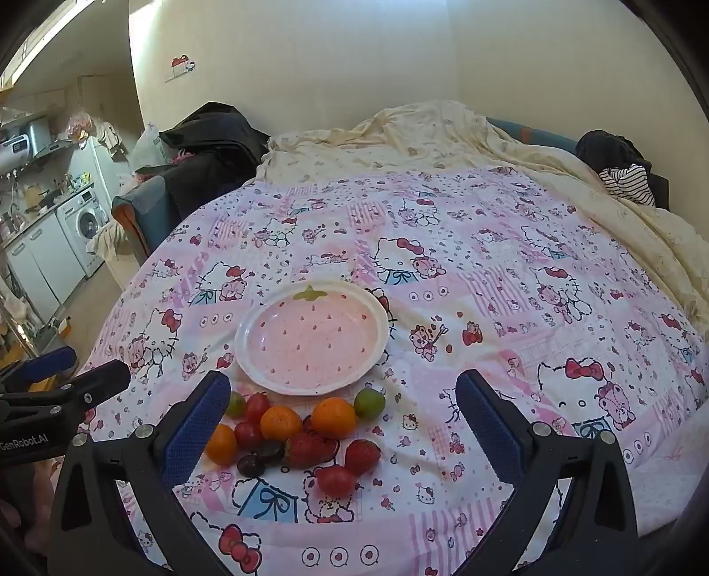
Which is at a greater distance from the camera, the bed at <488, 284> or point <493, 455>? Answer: bed at <488, 284>
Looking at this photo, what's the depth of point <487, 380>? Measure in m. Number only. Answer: 0.257
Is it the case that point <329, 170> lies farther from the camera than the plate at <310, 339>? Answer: Yes
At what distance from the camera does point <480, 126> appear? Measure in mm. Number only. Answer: 1071
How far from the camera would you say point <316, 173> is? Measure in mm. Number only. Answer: 1003
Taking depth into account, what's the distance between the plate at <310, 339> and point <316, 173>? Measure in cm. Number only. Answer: 84.1
